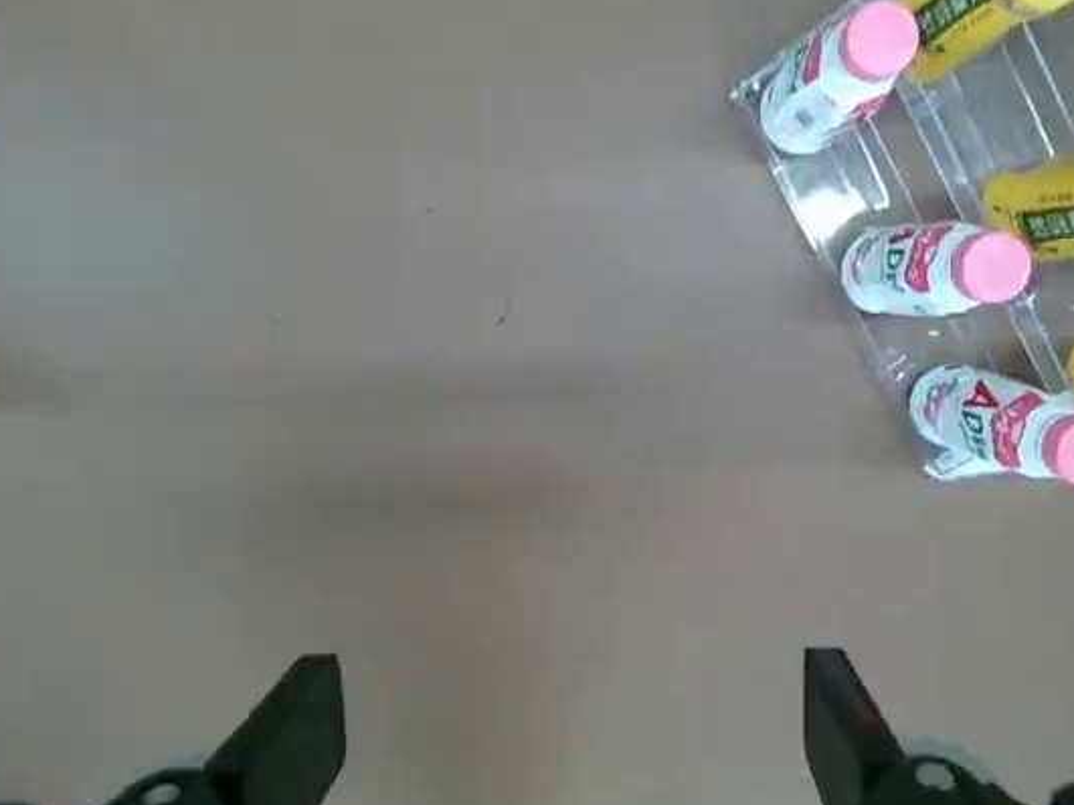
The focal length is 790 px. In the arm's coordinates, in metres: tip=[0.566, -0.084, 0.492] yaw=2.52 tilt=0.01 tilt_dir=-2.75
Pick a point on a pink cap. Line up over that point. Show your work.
Pink cap: pixel (878, 43)
Going straight down, the gripper lands at: (612, 384)
Error right in the picture: about 0.146 m
Error up in the picture: about 0.204 m
Picture right, in the arm's axes = (cos(yaw), sin(yaw)) = (cos(2.52), sin(2.52)) = (-0.813, 0.582)
Picture up, in the arm's axes = (-sin(yaw), cos(yaw)) = (-0.582, -0.813)
Move = error right * picture right + error up * picture up = 0.146 * (-0.813, 0.582) + 0.204 * (-0.582, -0.813) = (-0.237, -0.081) m
Goal = tip + move = (0.566, -0.084) + (-0.237, -0.081) = (0.329, -0.165) m
Distance to move = sqrt((-0.237)^2 + (-0.081)^2) = 0.250 m
Lined up before the move (within 0.02 m)? 0.250 >= 0.02, so no
